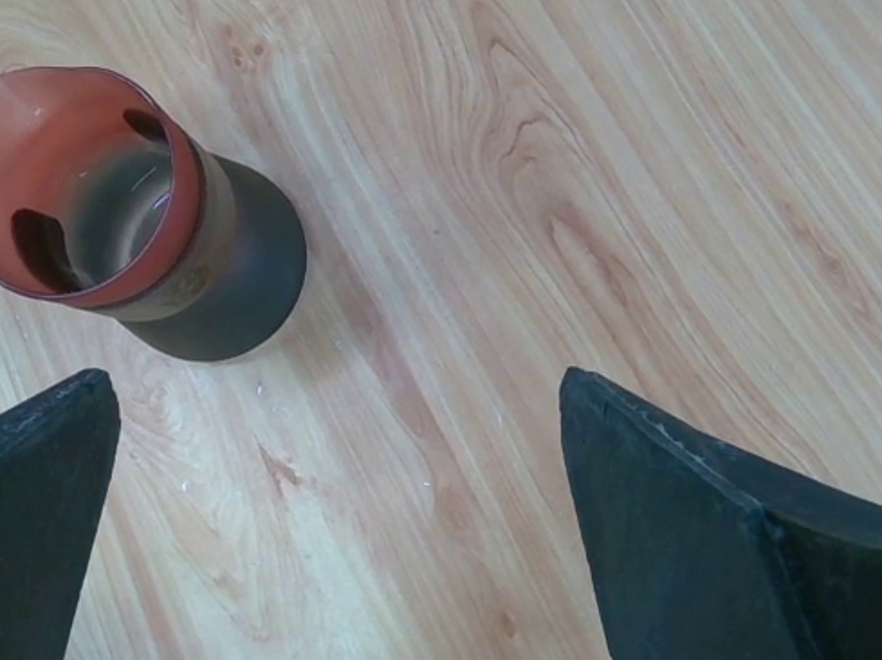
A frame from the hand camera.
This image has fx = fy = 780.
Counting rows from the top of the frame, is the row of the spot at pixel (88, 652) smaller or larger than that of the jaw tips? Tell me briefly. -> The row number is larger for the spot at pixel (88, 652).
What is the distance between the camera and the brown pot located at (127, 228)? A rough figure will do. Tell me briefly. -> Close to 0.32 meters.
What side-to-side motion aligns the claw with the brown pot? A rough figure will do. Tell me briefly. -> 0.08 meters to the left or so.
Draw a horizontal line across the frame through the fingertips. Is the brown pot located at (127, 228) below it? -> No.
